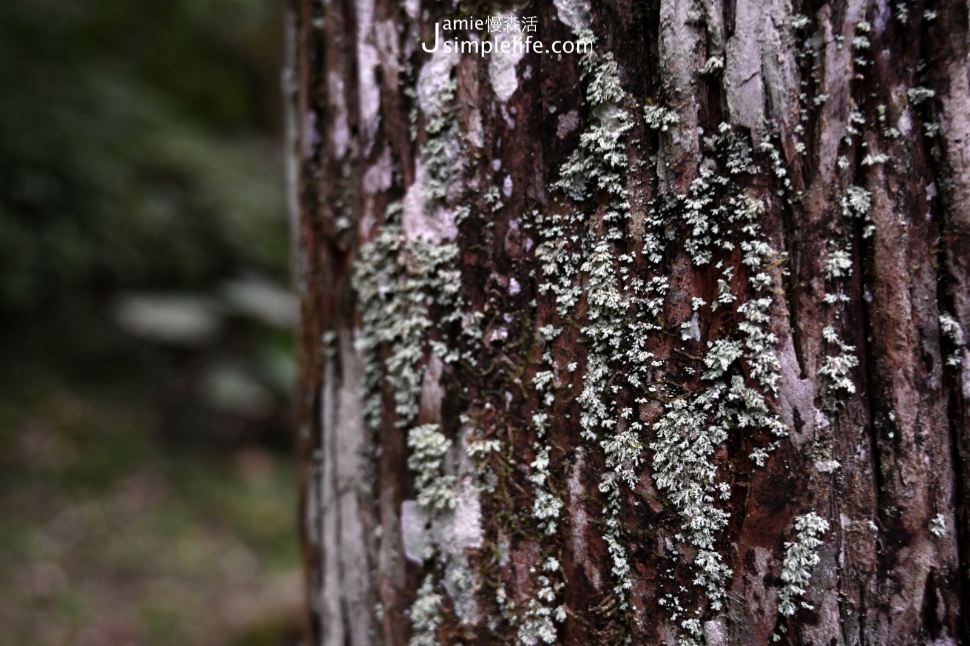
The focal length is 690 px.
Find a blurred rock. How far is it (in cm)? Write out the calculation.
Position in the image: (170, 318)
Edges: (116, 312), (220, 323)
Size in pixels = √((220 − 116)² + (323 − 312)²) = 105 px
True size ≈ 36.0 cm
Distance = focal length × true size / size in pixels = 690 × 36.0 / 105 = 236.6 cm
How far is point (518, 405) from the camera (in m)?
0.59
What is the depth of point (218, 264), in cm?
267.2
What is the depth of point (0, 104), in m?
1.76
